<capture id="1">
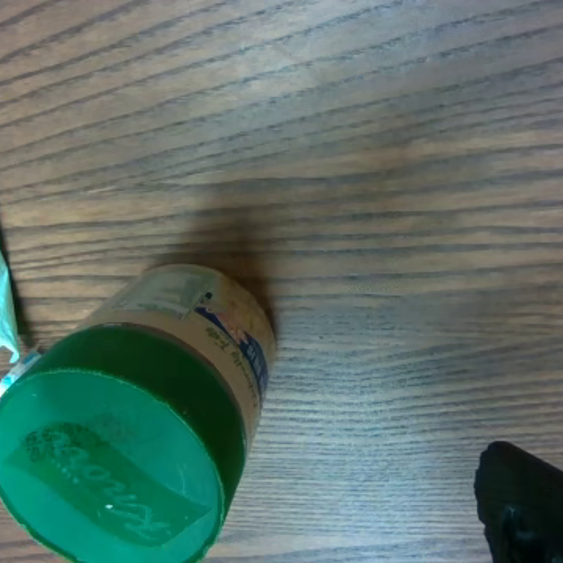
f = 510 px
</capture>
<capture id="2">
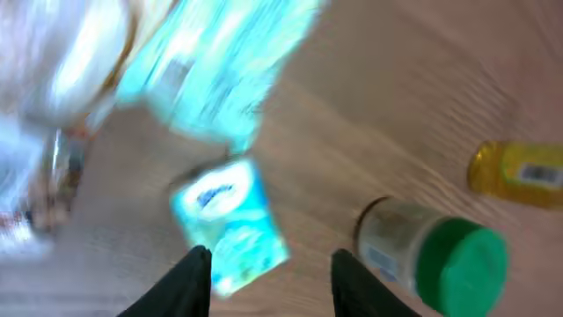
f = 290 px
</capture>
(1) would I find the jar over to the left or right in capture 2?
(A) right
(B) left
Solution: A
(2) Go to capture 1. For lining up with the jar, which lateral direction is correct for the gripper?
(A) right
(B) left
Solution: B
